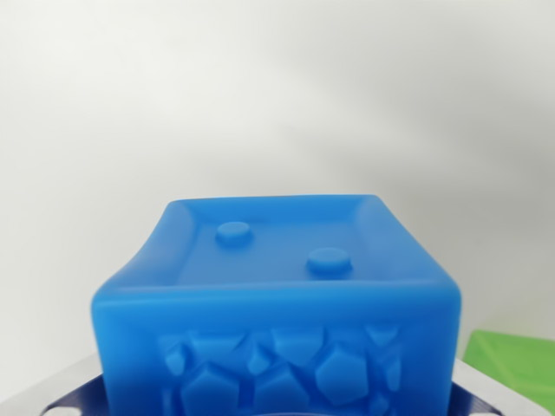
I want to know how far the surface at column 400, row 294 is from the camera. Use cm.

7.0 cm

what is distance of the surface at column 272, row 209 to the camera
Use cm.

10.5 cm

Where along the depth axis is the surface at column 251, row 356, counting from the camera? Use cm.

7.1 cm

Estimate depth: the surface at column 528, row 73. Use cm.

23.5 cm

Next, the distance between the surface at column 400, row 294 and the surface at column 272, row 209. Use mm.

44 mm

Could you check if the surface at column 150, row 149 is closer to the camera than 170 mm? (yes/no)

No

